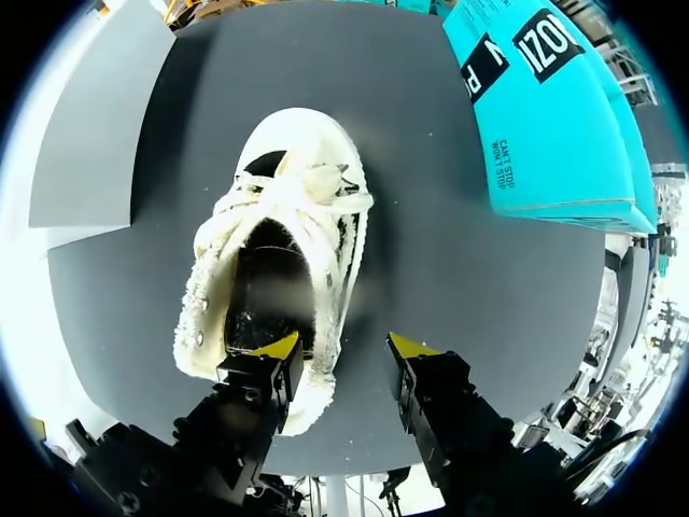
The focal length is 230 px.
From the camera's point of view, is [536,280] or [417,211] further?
[536,280]

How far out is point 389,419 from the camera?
0.677 ft

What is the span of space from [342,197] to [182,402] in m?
0.304

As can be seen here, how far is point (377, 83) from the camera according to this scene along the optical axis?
6.77 inches

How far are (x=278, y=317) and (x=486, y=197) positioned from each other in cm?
21.2

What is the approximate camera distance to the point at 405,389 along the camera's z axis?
0.075 m

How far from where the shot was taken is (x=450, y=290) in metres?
0.196

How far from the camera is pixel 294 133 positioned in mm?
113

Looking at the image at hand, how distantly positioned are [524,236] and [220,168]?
32.2 cm

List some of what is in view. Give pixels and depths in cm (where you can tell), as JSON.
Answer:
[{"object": "shoe", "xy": [285, 215], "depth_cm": 9.9}, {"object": "white box wall", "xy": [93, 119]}, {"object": "teal box", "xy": [549, 119]}]

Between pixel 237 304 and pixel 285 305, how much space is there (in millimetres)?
26

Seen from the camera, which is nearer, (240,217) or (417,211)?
(240,217)

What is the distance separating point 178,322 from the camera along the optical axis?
177 mm

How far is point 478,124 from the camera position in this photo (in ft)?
0.593

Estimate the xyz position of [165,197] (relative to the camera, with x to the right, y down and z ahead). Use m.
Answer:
(-0.177, -0.057, 0.165)

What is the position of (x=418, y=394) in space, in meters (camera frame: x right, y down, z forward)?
(0.025, 0.048, 0.065)

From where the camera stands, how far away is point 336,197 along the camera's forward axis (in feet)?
0.350

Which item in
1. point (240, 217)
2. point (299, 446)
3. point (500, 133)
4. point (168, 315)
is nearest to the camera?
point (240, 217)
